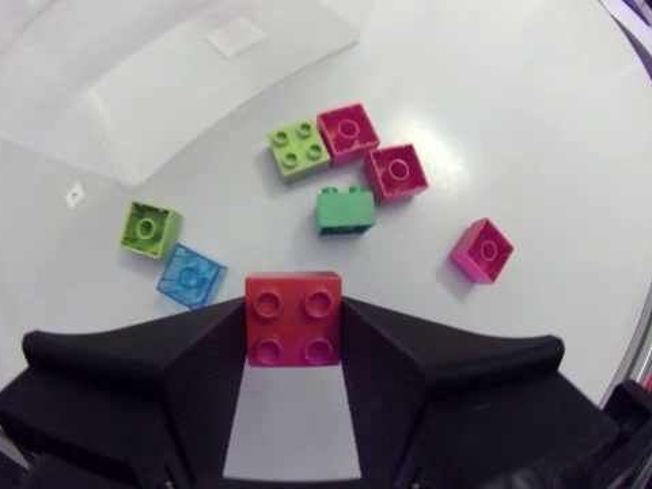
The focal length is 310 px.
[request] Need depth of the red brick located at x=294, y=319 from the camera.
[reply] 9.7 cm, roughly.
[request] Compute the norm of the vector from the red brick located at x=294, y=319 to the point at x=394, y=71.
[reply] About 21.5 cm, straight-line.
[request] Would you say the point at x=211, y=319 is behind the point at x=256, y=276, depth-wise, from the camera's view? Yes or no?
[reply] No
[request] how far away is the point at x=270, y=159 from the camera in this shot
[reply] Its depth is about 20.0 cm.
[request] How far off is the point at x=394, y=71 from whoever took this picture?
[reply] It's 21.9 cm away.
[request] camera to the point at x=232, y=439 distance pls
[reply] Depth: 17.6 cm.
